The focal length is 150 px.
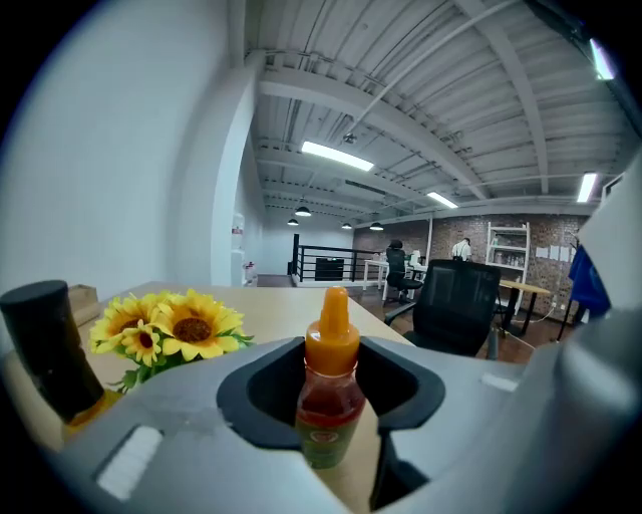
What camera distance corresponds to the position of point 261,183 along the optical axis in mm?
4212

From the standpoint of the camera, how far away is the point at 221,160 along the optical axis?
816 millimetres

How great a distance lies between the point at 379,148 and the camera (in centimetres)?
238.0

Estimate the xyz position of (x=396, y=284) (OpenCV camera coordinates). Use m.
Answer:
(1.274, 0.450, 2.478)

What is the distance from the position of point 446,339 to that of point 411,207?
5.150 metres

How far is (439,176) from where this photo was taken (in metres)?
2.804

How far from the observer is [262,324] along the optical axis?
0.373 meters

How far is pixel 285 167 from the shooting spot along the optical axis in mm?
3456

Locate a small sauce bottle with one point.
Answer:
(328, 387)

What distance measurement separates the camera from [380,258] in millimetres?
3220

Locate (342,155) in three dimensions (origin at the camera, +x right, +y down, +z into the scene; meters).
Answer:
(0.282, -1.559, 2.002)

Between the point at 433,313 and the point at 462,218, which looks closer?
the point at 433,313

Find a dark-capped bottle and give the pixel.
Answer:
[50,351]

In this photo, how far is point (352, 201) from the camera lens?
4785 mm

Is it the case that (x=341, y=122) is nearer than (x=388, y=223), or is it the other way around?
(x=341, y=122)

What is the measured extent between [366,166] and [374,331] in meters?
2.571

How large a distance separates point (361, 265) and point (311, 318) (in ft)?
13.967

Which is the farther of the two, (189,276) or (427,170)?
(427,170)

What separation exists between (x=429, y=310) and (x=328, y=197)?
4559 mm
